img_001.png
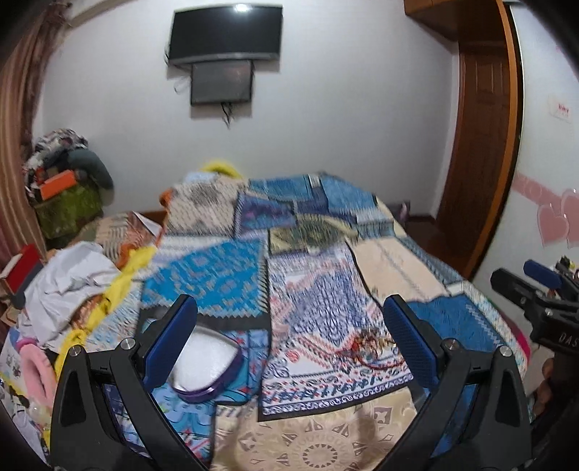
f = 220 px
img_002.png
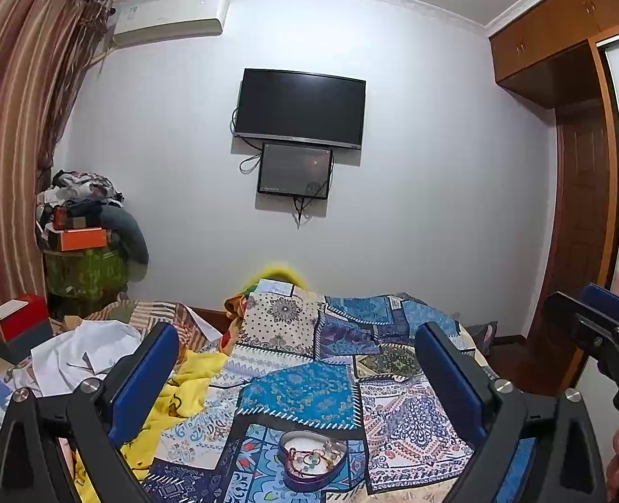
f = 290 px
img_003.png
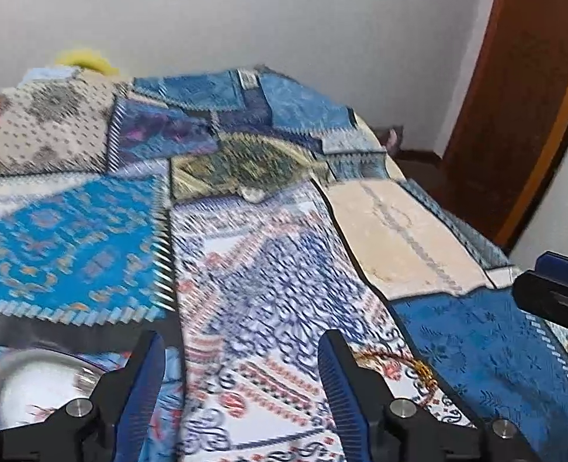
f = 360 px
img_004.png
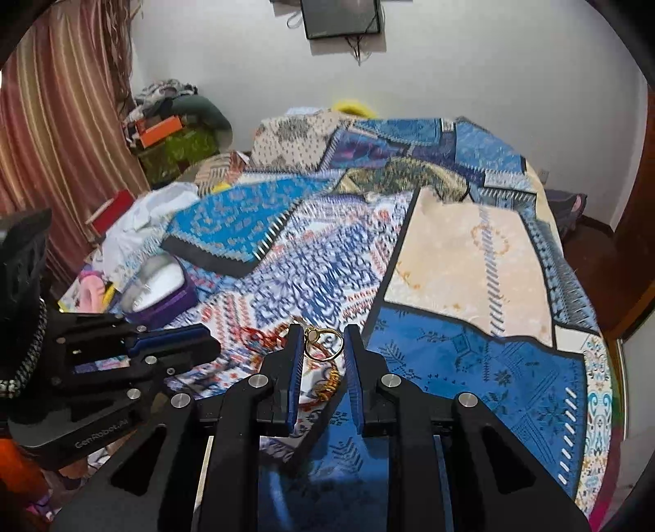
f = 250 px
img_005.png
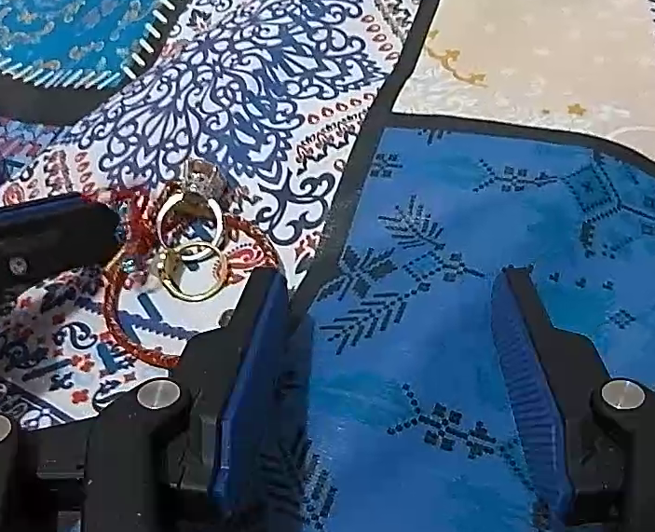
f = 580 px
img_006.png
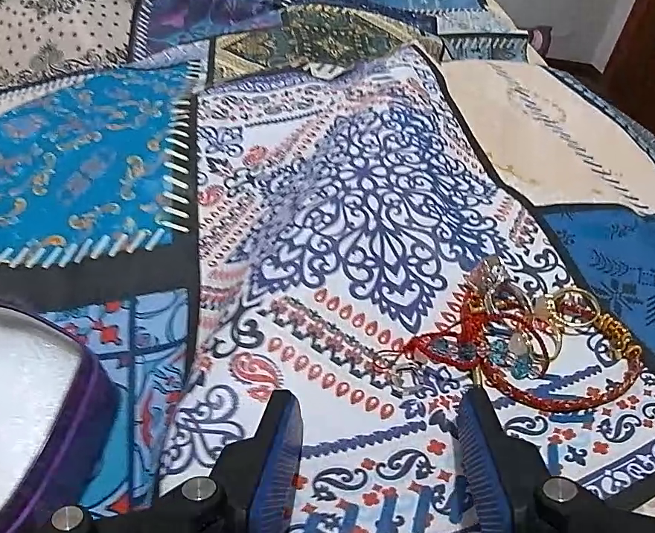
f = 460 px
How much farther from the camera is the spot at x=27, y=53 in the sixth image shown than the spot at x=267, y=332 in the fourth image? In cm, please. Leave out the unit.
24
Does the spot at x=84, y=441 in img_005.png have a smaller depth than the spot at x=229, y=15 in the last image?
Yes
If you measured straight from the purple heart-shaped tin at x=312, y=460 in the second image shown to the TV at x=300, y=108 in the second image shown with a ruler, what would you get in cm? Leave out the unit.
161
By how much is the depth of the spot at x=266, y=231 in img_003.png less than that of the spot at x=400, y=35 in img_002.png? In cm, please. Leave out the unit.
116
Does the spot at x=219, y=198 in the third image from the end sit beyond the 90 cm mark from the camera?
No
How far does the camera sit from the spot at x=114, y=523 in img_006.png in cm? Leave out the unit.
7
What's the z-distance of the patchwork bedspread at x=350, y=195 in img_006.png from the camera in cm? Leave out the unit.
19
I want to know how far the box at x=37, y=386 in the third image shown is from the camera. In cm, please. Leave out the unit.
17
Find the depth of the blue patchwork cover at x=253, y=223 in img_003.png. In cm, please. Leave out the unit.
36
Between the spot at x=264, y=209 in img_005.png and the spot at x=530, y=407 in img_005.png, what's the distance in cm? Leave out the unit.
10
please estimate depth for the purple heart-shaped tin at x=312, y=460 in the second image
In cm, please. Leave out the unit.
33
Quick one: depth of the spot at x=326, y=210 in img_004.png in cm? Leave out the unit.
34
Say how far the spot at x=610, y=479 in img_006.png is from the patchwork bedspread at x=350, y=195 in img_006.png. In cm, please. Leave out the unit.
14
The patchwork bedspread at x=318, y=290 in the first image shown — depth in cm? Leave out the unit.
32
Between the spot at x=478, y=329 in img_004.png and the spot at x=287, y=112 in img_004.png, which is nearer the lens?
spot at x=478, y=329 in img_004.png
